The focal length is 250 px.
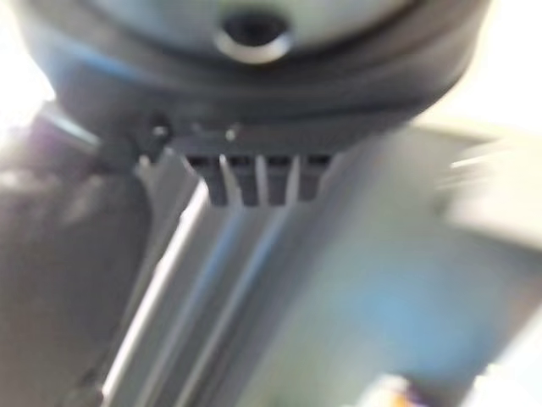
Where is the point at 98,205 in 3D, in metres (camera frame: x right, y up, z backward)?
(-0.043, 0.002, -0.065)

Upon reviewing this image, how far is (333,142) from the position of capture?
0.06 meters

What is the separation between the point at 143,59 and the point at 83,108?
2.1 cm

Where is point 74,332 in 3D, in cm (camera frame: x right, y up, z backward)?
(-4.9, -3.0, -6.4)

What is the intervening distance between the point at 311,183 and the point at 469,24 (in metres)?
0.07

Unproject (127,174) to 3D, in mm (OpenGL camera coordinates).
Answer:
(-38, 10, -68)

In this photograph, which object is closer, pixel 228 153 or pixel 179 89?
pixel 179 89

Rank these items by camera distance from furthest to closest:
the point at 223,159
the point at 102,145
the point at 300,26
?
1. the point at 223,159
2. the point at 102,145
3. the point at 300,26

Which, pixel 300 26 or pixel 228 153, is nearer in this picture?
pixel 300 26

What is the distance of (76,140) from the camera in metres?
0.06

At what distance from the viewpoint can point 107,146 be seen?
0.06m

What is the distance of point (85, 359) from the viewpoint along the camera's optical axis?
6.7cm

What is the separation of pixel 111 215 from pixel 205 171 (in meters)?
0.04

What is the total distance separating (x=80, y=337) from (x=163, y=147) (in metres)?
0.05

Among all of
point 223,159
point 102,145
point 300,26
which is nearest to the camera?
point 300,26

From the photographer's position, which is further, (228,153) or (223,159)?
(223,159)

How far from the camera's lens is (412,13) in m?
0.04

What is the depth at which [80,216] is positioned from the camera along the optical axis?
2.44 inches

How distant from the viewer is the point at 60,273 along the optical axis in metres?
0.06

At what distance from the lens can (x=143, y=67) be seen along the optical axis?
0.149 ft

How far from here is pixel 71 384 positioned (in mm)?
65

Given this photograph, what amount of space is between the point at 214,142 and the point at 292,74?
26 mm

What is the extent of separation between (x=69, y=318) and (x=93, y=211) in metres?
0.03
